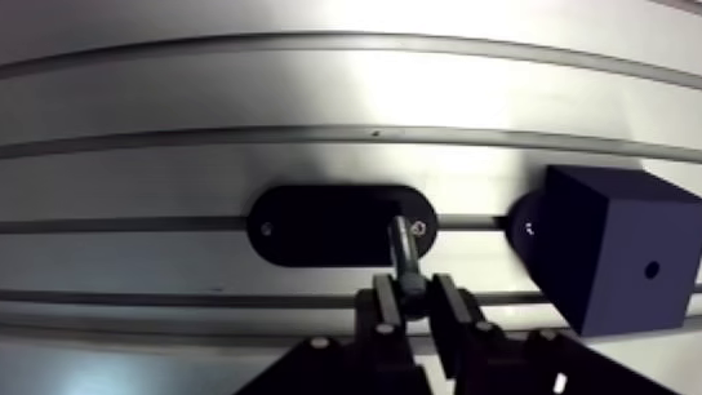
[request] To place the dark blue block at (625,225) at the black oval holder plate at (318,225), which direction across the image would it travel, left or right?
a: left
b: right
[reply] a
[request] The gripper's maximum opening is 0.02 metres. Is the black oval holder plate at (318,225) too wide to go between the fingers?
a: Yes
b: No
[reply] a
